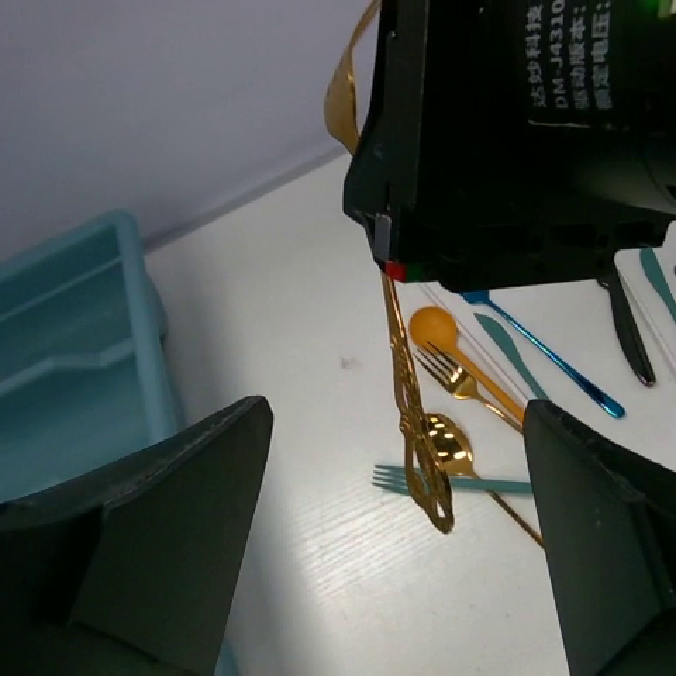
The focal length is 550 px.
Someone told to hand over the right one of the black knife seen at <624, 320> and the gold fork seen at <442, 366>, as seen in this photo, gives the black knife seen at <624, 320>. Was that wrong?
Answer: No
If the arm must grab whichever item is horizontally nearer the left edge of the image, which does it take, the teal knife seen at <649, 259> or the gold fork seen at <442, 366>?
Answer: The gold fork
After a left-right flip of the image, is the teal knife seen at <649, 259> to the left or right of the gold spoon seen at <452, 444>?
Answer: Left
Listing them left to right as the camera sees them, which should I name first, the black knife seen at <624, 320> or the gold spoon seen at <452, 444>?
Answer: The gold spoon
